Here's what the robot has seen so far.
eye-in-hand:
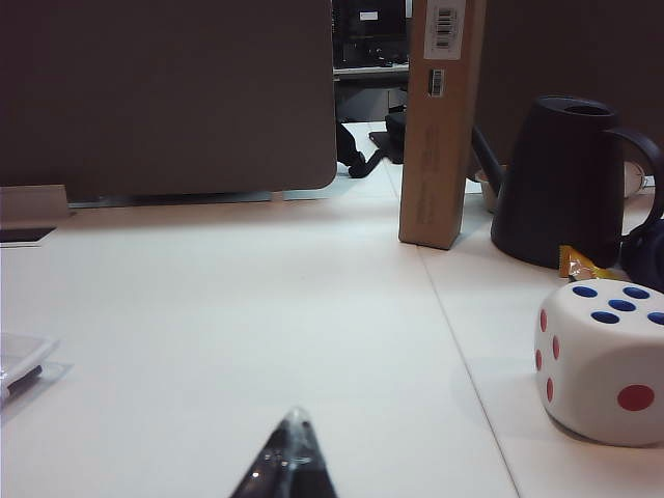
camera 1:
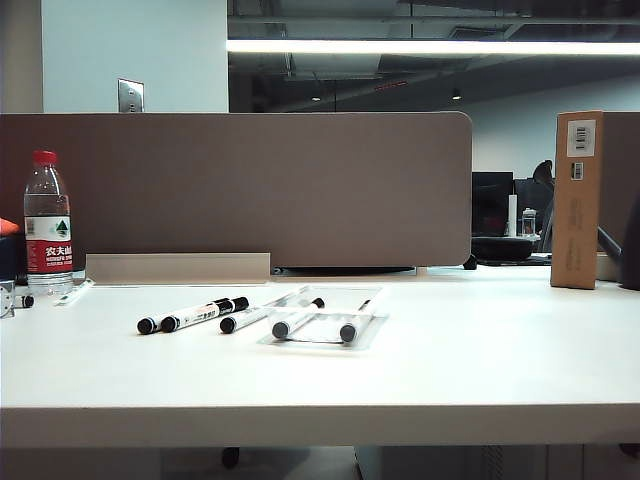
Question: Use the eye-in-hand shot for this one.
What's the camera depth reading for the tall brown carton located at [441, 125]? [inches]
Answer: 21.4in

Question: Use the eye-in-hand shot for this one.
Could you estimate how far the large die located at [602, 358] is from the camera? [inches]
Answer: 11.3in

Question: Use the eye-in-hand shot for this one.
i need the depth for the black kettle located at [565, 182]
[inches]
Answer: 20.5in

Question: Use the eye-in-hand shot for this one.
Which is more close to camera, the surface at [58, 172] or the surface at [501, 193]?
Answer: the surface at [501, 193]

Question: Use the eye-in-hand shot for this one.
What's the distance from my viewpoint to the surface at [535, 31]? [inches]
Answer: 26.2in

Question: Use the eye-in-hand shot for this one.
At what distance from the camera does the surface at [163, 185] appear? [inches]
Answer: 29.7in

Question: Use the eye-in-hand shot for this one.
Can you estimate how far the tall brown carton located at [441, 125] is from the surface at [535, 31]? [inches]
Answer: 10.1in

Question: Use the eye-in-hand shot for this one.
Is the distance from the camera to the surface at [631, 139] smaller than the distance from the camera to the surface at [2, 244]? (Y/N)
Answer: Y

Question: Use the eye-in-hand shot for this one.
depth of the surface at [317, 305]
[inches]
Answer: 19.1in

